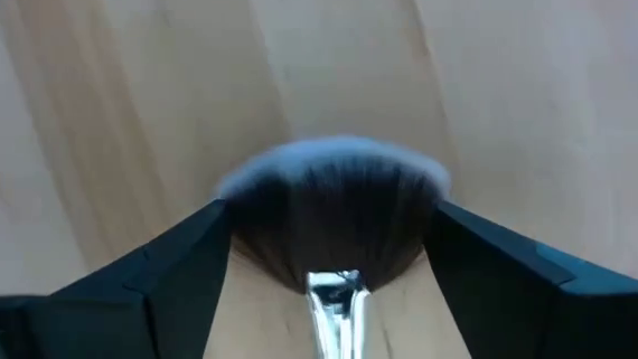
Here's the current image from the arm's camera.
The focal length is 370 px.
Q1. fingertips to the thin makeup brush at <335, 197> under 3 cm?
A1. Yep.

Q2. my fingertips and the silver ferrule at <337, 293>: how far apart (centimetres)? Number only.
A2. 2.2

